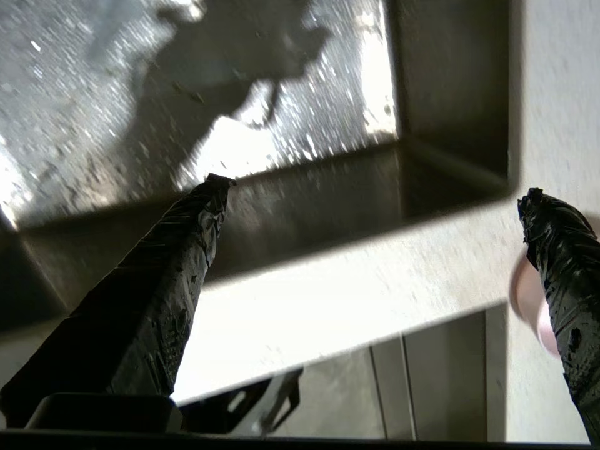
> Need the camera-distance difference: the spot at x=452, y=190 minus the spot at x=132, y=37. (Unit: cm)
-6.2
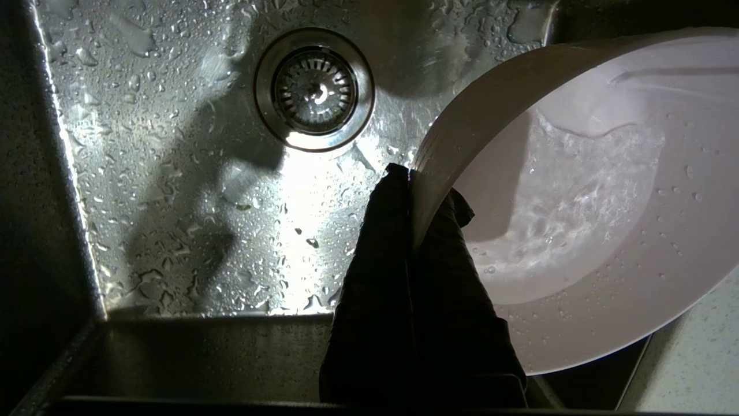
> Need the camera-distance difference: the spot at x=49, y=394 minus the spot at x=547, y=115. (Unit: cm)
19.5
